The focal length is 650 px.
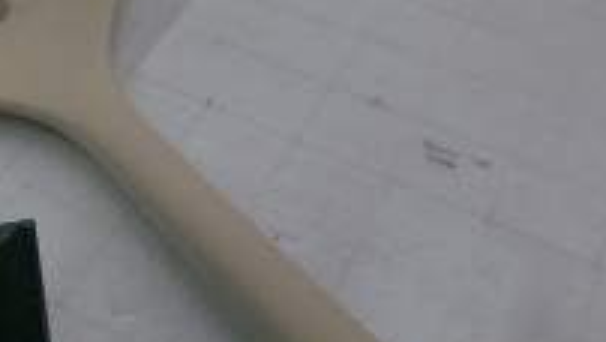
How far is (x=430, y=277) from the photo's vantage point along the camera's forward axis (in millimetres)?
134

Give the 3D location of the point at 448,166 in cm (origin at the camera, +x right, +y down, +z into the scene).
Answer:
(3.3, -0.1, 15.1)

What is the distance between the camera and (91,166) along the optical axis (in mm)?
146

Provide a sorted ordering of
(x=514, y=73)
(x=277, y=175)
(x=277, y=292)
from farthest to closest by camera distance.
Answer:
(x=514, y=73) > (x=277, y=175) > (x=277, y=292)

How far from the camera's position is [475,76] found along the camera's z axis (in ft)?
0.552

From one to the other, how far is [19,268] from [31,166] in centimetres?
6.7

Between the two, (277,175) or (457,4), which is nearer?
(277,175)

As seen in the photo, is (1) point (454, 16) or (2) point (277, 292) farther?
(1) point (454, 16)

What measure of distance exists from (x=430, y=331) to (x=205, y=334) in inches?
1.73

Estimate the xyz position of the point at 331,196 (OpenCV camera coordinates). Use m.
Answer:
(0.006, 0.006, 0.144)

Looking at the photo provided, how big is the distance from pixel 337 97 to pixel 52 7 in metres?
0.075

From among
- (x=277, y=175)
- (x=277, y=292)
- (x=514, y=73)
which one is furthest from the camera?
(x=514, y=73)

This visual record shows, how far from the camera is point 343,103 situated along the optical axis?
161 mm

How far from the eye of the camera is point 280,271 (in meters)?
0.128

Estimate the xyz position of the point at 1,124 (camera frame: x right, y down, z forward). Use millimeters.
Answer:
(-71, -11, 152)

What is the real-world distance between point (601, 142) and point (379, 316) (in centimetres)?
7.3

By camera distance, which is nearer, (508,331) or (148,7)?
(508,331)

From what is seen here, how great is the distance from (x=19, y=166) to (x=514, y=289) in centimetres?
11.1

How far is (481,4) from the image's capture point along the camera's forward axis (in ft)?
0.604

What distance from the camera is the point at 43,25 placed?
0.535 feet

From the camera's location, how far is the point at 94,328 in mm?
124

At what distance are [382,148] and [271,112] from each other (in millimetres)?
28

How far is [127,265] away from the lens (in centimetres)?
13.2
